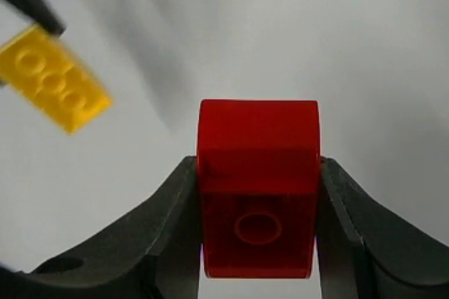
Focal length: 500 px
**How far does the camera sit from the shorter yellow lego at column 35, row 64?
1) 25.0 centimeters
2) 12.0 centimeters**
1

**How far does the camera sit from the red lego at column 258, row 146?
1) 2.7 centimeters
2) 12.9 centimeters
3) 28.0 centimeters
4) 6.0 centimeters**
2

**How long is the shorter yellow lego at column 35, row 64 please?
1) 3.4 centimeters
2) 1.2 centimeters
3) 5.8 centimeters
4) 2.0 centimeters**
3

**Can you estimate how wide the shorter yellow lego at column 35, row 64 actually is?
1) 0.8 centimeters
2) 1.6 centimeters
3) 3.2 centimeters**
3

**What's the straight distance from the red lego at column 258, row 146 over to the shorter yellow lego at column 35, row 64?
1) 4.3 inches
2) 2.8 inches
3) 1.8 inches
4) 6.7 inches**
4

